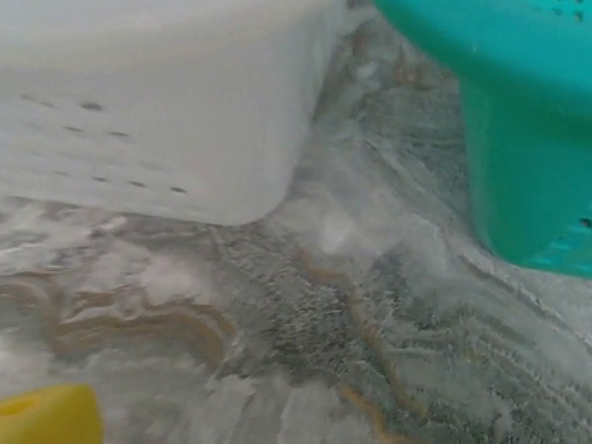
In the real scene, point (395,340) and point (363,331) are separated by 0.01 metres, point to point.
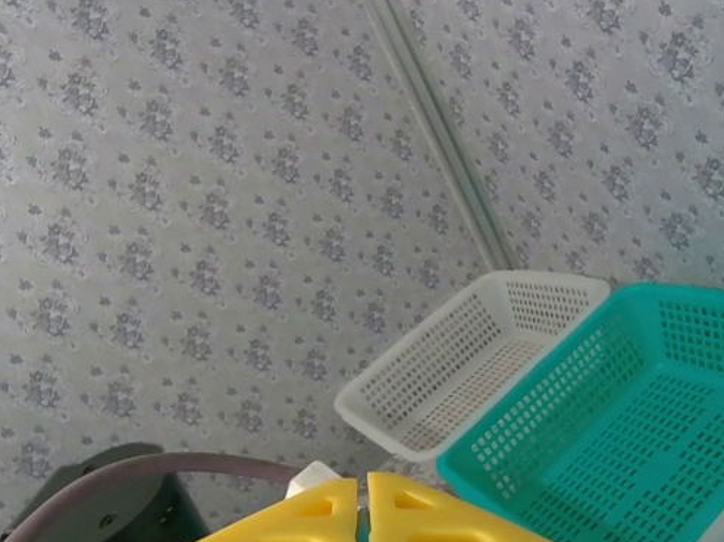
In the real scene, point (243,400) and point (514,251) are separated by 0.49 metres, point to point.
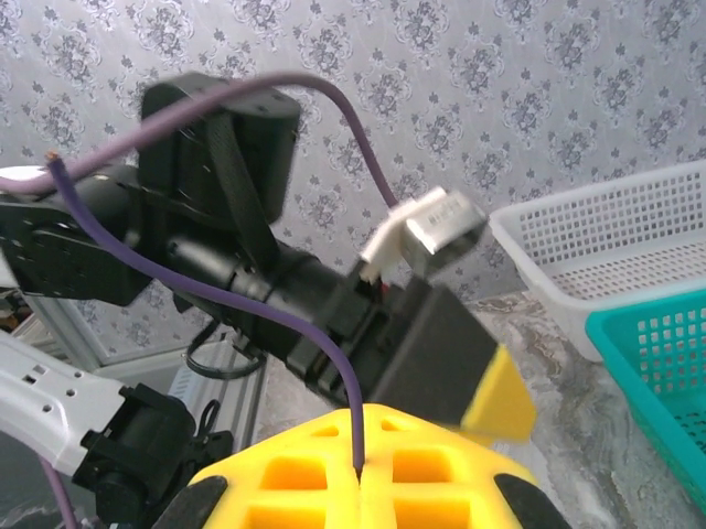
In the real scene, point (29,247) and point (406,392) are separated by 0.19 metres, point to point.
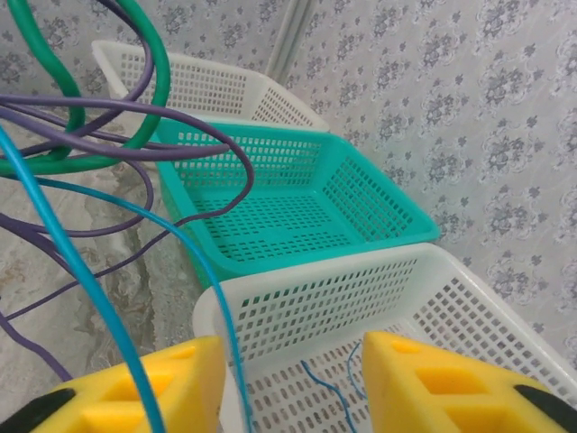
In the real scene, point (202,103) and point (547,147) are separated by 0.59 metres, point to point.
